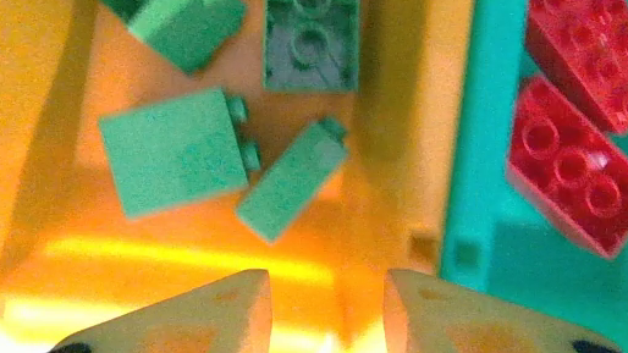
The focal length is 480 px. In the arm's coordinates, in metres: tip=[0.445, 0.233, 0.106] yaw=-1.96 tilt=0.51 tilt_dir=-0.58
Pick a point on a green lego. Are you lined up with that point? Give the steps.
Green lego: pixel (176, 153)
Spot straight below the gripper: (302, 220)
Error right in the picture ≈ -0.039 m
Error up in the picture ≈ 0.026 m
Picture right, in the arm's axes = (cos(yaw), sin(yaw)) = (cos(-1.96), sin(-1.96)) = (-0.379, -0.925)
Picture up, in the arm's axes = (-sin(yaw), cos(yaw)) = (0.925, -0.379)
Move = error right * picture right + error up * picture up = -0.039 * (-0.379, -0.925) + 0.026 * (0.925, -0.379) = (0.039, 0.026) m
Target = tip + move = (0.445, 0.233) + (0.039, 0.026) = (0.484, 0.259) m
Length of the move = sqrt(0.039^2 + 0.026^2) = 0.047 m
Lined up (within 0.02 m)? 0.047 >= 0.02, so no
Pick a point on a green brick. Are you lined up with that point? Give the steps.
Green brick: pixel (287, 187)
Spot straight below the gripper: (302, 220)
Error right in the picture ≈ -0.006 m
Error up in the picture ≈ 0.015 m
Picture right, in the arm's axes = (cos(yaw), sin(yaw)) = (cos(-1.96), sin(-1.96)) = (-0.379, -0.925)
Picture up, in the arm's axes = (-sin(yaw), cos(yaw)) = (0.925, -0.379)
Move = error right * picture right + error up * picture up = -0.006 * (-0.379, -0.925) + 0.015 * (0.925, -0.379) = (0.016, 0.000) m
Target = tip + move = (0.445, 0.233) + (0.016, 0.000) = (0.461, 0.233) m
Length of the move = sqrt(0.016^2 + 0.000^2) = 0.016 m
Lined up (within 0.02 m)? 0.016 < 0.02, so yes
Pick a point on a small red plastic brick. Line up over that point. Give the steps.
Small red plastic brick: pixel (585, 40)
Spot straight below the gripper: (302, 220)
Error right in the picture ≈ 0.098 m
Error up in the picture ≈ 0.063 m
Picture right, in the arm's axes = (cos(yaw), sin(yaw)) = (cos(-1.96), sin(-1.96)) = (-0.379, -0.925)
Picture up, in the arm's axes = (-sin(yaw), cos(yaw)) = (0.925, -0.379)
Move = error right * picture right + error up * picture up = 0.098 * (-0.379, -0.925) + 0.063 * (0.925, -0.379) = (0.021, -0.115) m
Target = tip + move = (0.445, 0.233) + (0.021, -0.115) = (0.466, 0.118) m
Length of the move = sqrt(0.021^2 + (-0.115)^2) = 0.117 m
Lined up to begin with (within 0.02 m)? 0.117 >= 0.02, so no
